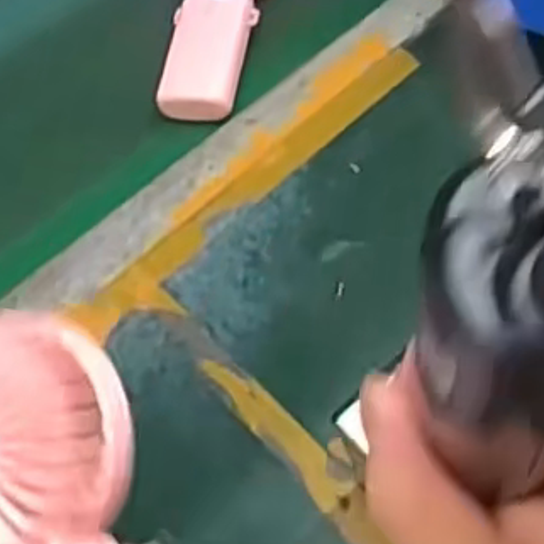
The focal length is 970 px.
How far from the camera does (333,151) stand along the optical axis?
54.6 centimetres

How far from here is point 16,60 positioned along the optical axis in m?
0.636

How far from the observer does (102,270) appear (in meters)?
0.542

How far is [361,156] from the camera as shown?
1.765 feet

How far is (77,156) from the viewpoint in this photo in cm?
58.9

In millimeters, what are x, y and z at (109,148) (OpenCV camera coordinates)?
(-97, -75, 587)

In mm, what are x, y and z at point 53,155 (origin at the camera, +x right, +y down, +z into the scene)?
(-130, -71, 593)

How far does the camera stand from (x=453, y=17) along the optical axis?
1.914ft

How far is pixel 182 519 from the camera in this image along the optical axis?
45.2 centimetres

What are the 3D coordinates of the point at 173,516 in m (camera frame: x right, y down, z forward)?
(-0.042, 0.107, 0.452)

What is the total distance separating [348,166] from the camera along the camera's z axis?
0.538 m

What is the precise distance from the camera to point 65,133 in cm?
59.6

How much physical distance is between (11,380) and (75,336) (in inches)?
1.40
